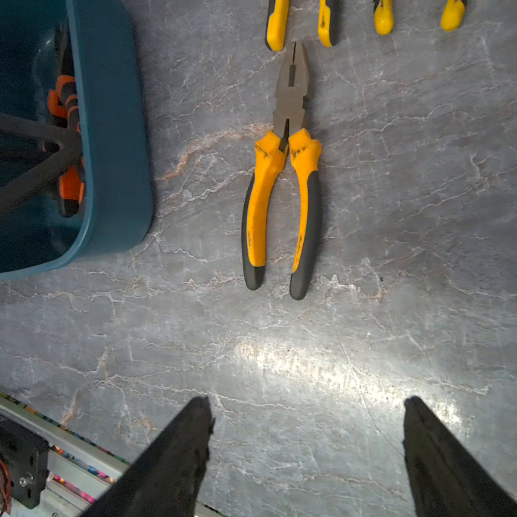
Question: Q: lateral offset of the yellow-handled pliers at (263, 191) from the end effector's fingertips. Roughly is fine.
Answer: Around 0.03m left.

Question: Teleop check — nudging the hand 0.3m forward, would it still be short of the yellow-handled pliers at (263, 191)? Answer yes or no.
Answer: No.

Question: how far is the yellow-handled pliers at (263, 191) off the gripper line vertically in the hand cam
Roughly is fine.
Answer: The yellow-handled pliers at (263, 191) is 0.03m up.

